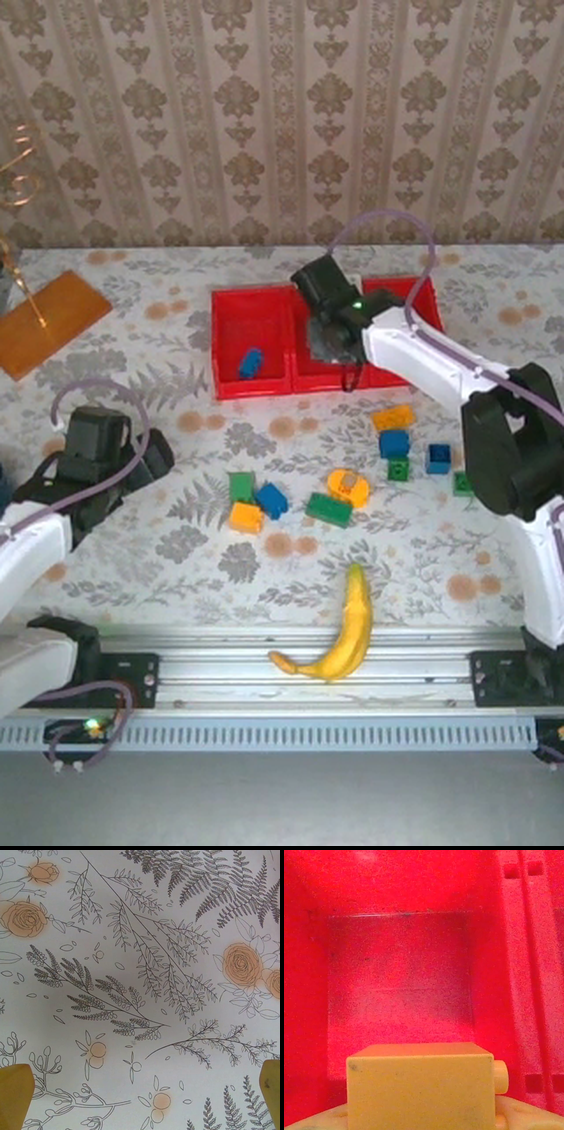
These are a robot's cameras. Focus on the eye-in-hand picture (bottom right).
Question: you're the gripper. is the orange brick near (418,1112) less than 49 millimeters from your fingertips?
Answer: Yes.

